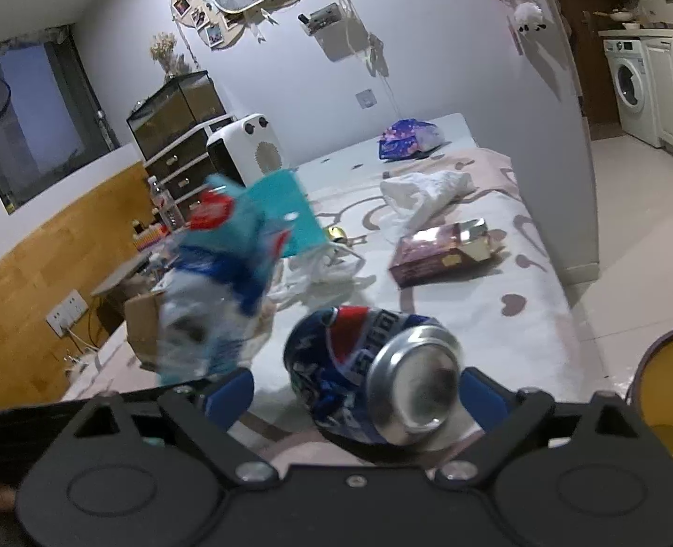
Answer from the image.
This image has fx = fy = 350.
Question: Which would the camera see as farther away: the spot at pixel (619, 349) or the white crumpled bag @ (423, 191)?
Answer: spot at pixel (619, 349)

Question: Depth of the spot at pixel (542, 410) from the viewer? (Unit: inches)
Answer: 2.8

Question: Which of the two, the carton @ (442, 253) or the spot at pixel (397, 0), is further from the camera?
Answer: spot at pixel (397, 0)

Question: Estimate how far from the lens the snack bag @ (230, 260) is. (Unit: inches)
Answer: 8.6

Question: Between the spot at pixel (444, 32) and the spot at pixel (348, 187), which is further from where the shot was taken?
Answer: spot at pixel (444, 32)

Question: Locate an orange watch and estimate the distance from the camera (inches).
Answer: not in this picture

